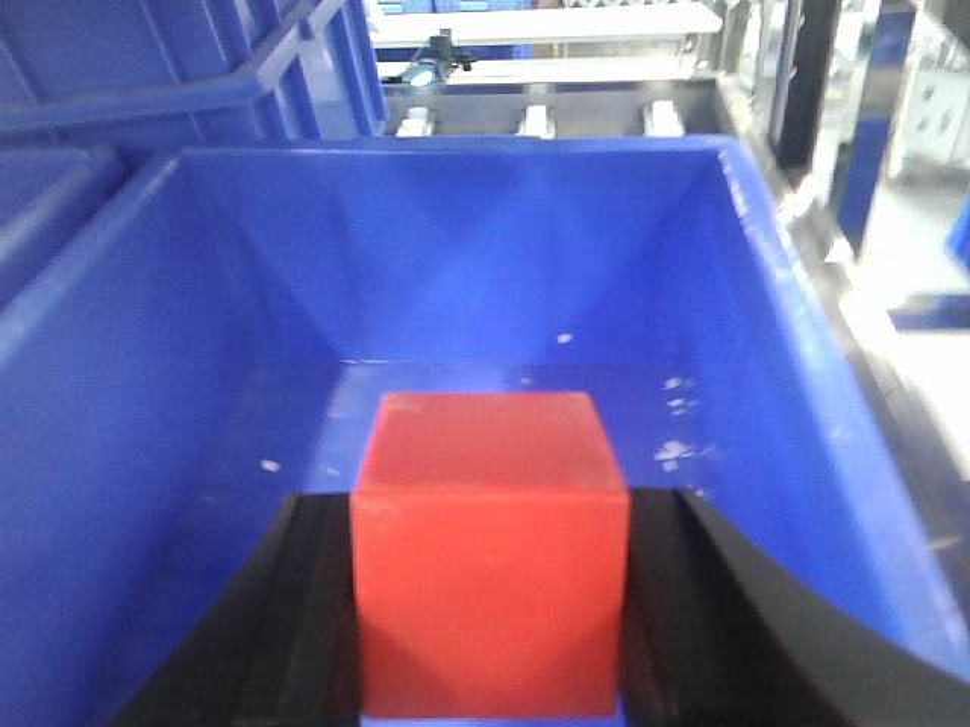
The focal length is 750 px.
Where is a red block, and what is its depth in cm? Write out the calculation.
Pixel: (490, 500)
Opposite edges: (353, 554), (626, 554)
Apparent size = 626 - 353 = 273 px
Actual size ~ 3.6 cm
Distance = focal length * actual size / apparent size = 750 * 3.6 / 273 = 9.9 cm
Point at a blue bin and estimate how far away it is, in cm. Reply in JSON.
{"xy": [200, 359], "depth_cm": 46.7}
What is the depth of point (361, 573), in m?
0.098
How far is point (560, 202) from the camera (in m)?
0.454
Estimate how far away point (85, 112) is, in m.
0.467
